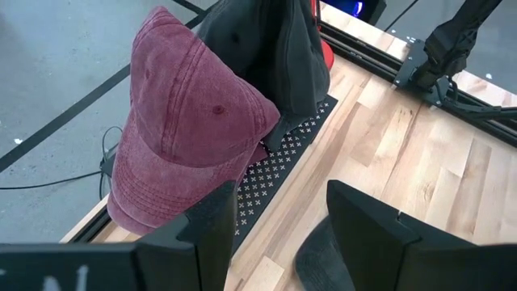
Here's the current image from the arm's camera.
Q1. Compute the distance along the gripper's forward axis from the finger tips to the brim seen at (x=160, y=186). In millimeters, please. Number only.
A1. 135

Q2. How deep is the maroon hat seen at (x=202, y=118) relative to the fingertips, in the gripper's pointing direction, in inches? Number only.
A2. 4.3

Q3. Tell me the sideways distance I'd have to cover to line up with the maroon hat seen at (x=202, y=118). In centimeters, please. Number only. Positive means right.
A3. -5.7

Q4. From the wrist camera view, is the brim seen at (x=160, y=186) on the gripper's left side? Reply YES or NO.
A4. YES

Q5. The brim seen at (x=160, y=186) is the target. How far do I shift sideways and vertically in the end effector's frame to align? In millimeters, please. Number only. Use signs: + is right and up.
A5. [-111, -70]

